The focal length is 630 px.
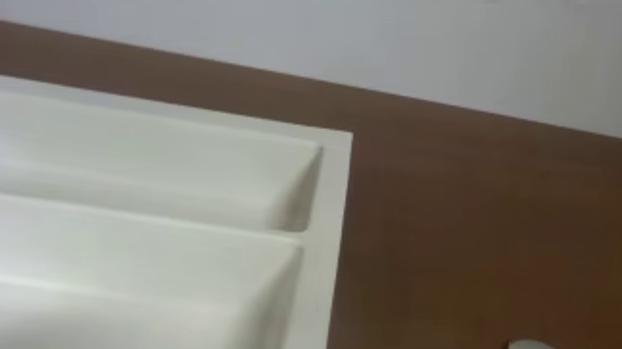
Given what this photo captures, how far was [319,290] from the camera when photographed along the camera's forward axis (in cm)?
29.2

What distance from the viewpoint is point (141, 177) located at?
43.1 cm

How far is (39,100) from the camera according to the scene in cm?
41.4

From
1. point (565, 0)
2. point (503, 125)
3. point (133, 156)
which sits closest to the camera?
point (133, 156)

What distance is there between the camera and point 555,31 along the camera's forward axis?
1.854 feet

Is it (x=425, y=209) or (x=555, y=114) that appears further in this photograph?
(x=555, y=114)

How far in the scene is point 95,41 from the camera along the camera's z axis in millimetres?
634

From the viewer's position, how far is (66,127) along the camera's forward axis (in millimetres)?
421

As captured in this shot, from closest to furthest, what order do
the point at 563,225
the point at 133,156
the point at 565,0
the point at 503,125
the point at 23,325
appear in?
the point at 23,325
the point at 133,156
the point at 563,225
the point at 565,0
the point at 503,125

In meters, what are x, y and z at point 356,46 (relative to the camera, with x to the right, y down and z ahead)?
(0.046, -0.125, 0.606)

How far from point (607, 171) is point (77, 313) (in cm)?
44.5

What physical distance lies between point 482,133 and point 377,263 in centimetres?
23.9

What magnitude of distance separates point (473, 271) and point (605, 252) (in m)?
0.115

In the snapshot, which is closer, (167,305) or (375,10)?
(167,305)

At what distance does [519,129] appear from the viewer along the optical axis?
1.941 ft

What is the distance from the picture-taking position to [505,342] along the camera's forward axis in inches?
13.59

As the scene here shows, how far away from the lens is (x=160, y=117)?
41.3 centimetres

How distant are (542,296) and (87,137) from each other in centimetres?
30.8

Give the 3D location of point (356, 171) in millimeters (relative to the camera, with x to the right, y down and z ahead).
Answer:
(37, -2, 486)

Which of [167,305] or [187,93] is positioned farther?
[187,93]

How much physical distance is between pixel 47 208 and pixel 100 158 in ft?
0.330

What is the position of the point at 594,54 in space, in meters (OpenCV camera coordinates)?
(0.275, -0.117, 0.569)

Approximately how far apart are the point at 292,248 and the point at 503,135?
33.0 cm
